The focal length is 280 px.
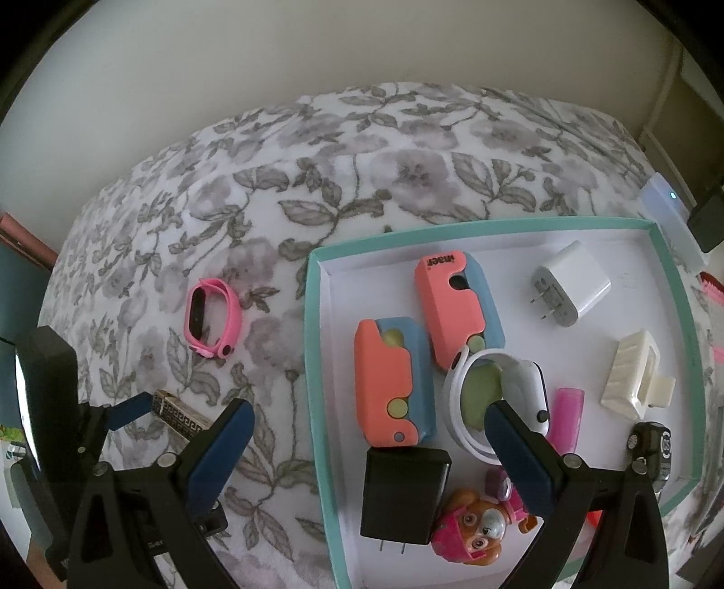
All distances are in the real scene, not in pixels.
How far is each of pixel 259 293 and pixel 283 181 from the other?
0.364 feet

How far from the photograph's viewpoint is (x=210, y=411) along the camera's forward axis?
17.8cm

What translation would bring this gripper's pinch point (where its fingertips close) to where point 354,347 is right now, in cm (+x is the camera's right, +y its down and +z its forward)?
(-0.8, -2.1, 2.6)

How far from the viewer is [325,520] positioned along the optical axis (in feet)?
0.385

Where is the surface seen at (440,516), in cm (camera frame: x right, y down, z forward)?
(3.8, 10.1, 11.2)

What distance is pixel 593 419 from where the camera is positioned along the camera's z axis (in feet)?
0.419

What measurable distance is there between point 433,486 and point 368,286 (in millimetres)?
126

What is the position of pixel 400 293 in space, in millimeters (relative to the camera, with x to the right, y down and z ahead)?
(21, -16, 177)

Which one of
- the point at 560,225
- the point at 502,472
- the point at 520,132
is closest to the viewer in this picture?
the point at 502,472

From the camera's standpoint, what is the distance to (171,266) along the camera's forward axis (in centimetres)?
23.1

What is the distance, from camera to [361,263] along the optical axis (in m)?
0.180

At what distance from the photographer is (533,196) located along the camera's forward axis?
0.182 metres

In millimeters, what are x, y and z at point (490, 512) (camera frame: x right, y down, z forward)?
(62, 96, 104)

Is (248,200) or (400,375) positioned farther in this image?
(248,200)

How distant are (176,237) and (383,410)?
277mm

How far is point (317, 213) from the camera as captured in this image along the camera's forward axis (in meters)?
0.211

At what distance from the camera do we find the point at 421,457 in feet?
0.391

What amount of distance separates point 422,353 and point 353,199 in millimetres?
138

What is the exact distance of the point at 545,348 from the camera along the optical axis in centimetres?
14.8

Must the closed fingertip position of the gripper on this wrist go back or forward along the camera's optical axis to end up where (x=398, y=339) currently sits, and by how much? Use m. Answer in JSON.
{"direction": "forward", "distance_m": 0.019}

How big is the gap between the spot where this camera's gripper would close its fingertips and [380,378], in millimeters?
16

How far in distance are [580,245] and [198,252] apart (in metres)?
0.314

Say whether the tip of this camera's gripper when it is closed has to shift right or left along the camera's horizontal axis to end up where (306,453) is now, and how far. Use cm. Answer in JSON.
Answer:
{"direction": "left", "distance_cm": 3.9}

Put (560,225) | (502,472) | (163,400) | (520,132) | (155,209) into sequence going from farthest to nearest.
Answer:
1. (155,209)
2. (520,132)
3. (163,400)
4. (560,225)
5. (502,472)

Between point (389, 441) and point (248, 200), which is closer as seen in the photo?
point (389, 441)

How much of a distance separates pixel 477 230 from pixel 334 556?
0.685 feet

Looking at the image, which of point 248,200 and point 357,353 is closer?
point 357,353
